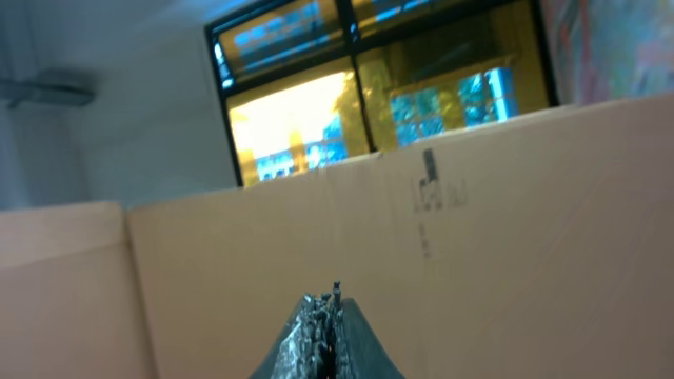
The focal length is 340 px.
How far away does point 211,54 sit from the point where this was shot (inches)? 116.1
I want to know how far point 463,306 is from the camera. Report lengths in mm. 709
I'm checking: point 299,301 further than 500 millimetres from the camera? Yes
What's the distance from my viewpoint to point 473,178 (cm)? 67.3
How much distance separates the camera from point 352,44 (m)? 2.668
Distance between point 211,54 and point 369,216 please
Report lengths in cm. 275.3
